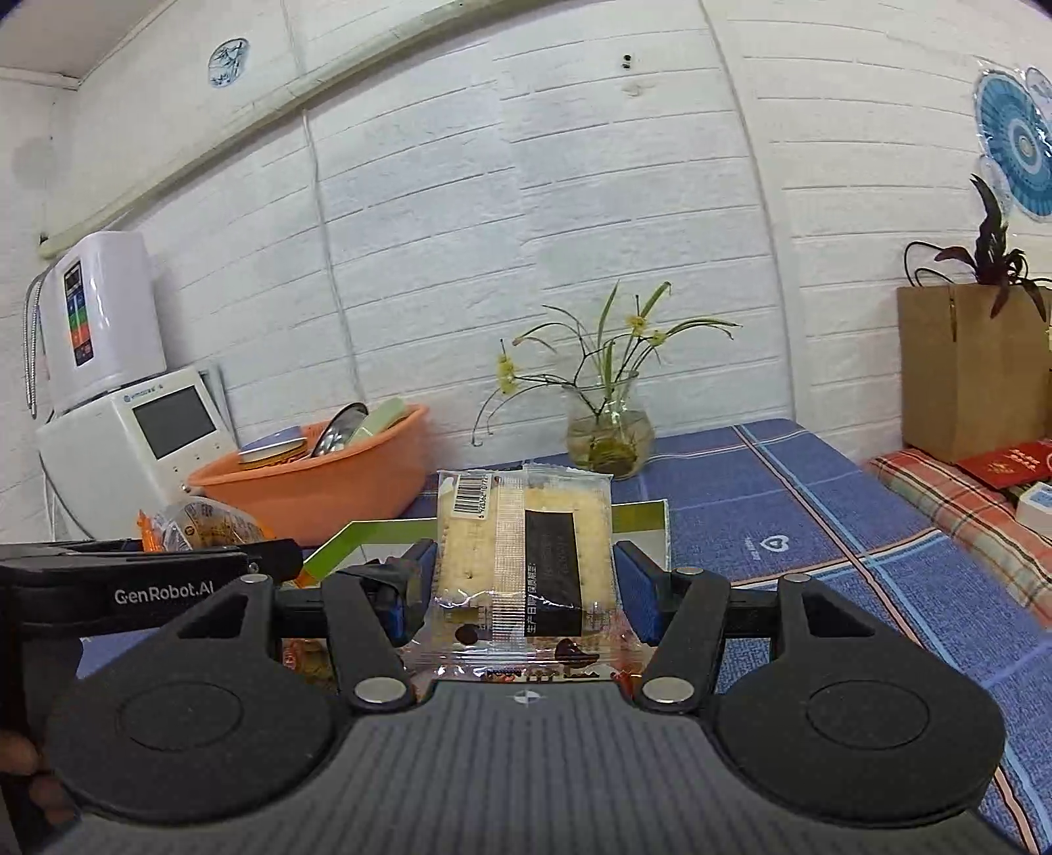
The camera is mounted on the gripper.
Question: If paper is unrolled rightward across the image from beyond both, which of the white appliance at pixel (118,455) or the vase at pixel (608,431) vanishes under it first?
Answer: The white appliance.

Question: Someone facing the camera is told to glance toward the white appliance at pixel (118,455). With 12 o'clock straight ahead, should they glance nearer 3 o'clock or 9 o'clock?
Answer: 3 o'clock.

